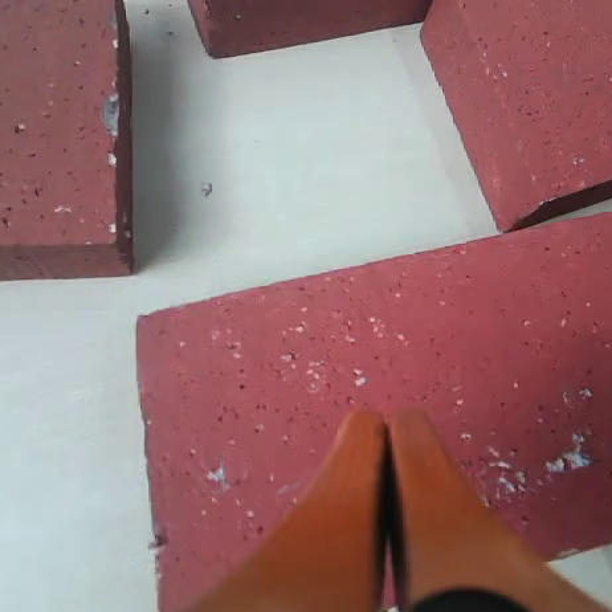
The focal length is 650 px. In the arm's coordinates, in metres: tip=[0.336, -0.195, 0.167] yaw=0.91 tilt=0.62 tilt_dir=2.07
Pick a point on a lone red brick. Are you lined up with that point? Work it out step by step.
Lone red brick: pixel (36, 133)
Going straight down, the gripper lands at: (293, 442)
Gap right in the image ≈ -0.096 m
Gap up in the image ≈ 0.113 m
Image right, in the arm's axes = (cos(yaw), sin(yaw)) = (cos(0.91), sin(0.91)) = (0.614, 0.790)
Image up, in the arm's axes = (-sin(yaw), cos(yaw)) = (-0.790, 0.614)
Move = gap right × image right + gap up × image up = -0.096 × (0.614, 0.790) + 0.113 × (-0.790, 0.614) = (-0.148, -0.006) m
Goal = tip + move = (0.336, -0.195) + (-0.148, -0.006) = (0.188, -0.201) m
Distance to move = √((-0.148)² + (-0.006)²) = 0.148 m
Lined up (within 0.02 m)? 0.148 ≥ 0.02, so no
